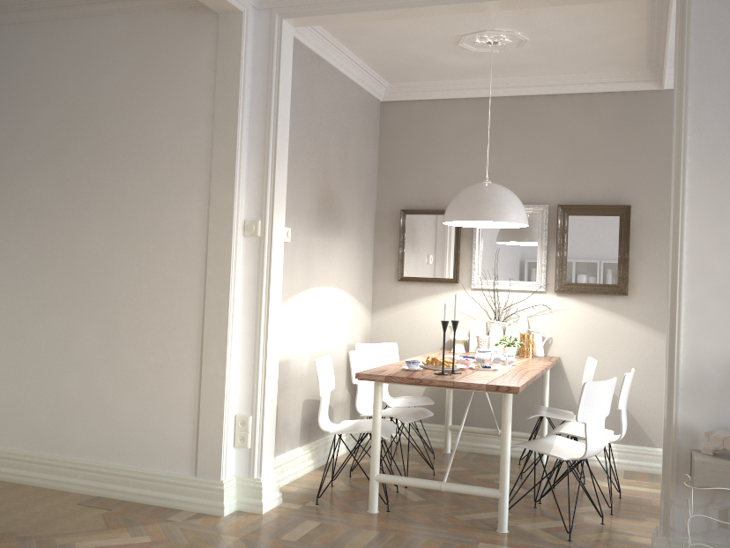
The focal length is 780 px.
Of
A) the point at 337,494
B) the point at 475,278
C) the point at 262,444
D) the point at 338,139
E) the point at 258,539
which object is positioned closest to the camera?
the point at 258,539

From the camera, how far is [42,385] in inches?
175

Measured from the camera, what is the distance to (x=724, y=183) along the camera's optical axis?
3.41 meters

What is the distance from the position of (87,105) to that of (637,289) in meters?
3.82

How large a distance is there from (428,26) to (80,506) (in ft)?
11.0

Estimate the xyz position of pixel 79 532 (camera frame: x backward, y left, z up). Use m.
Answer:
(-3.64, 1.33, -1.20)

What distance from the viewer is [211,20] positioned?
4.14 metres

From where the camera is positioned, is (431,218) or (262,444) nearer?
(262,444)

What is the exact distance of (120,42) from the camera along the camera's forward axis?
4335 millimetres

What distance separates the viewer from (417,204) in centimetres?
608

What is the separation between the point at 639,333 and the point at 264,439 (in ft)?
9.36

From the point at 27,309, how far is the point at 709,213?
3646 mm

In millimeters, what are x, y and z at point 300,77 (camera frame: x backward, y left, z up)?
(-4756, 397, 1203)

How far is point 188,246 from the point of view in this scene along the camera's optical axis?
13.6ft

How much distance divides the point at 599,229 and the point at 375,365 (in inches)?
74.7

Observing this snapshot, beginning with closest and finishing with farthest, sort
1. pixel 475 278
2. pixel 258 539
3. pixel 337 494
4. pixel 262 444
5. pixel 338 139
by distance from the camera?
pixel 258 539
pixel 262 444
pixel 337 494
pixel 338 139
pixel 475 278

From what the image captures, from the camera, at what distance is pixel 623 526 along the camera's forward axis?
4.16m

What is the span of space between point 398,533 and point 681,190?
2.09 m

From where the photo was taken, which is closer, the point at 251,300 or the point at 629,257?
the point at 251,300

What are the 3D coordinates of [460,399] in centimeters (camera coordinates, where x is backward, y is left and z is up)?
(-593, -72, -94)

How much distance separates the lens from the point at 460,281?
19.5ft

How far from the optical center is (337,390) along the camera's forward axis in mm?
5541

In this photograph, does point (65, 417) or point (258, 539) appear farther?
point (65, 417)
